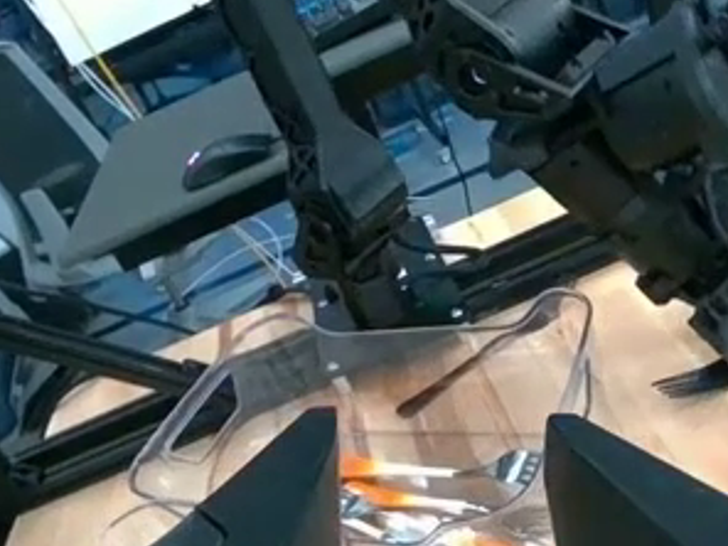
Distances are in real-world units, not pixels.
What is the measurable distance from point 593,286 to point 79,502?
1.485 ft

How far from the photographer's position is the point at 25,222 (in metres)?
2.225

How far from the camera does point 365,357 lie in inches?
25.13

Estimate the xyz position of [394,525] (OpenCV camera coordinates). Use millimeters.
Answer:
(19, 155, 482)

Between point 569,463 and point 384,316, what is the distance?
1.782 feet

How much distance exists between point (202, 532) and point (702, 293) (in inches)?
16.73

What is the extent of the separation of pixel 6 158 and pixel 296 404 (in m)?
1.775

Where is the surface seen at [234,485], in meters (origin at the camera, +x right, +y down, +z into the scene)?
(-0.013, 0.021, 0.079)

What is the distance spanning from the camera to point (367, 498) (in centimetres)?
51.3

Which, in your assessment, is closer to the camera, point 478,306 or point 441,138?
point 478,306

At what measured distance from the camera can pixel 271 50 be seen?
53.9 cm

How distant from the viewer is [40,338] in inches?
24.12

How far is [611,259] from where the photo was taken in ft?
2.089

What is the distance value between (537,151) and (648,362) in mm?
187

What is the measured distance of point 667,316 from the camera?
55.7 cm

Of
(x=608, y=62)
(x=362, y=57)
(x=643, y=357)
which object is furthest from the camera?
(x=362, y=57)

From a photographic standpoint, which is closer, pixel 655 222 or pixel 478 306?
pixel 655 222

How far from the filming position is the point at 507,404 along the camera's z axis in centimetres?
54.5

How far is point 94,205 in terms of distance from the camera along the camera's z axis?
1.169 metres

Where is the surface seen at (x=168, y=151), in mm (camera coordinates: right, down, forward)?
(-300, -187, 1244)

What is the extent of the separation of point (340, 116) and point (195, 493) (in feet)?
0.982

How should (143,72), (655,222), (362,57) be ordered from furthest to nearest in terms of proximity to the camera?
(143,72) → (362,57) → (655,222)

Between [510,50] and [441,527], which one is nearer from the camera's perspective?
[510,50]
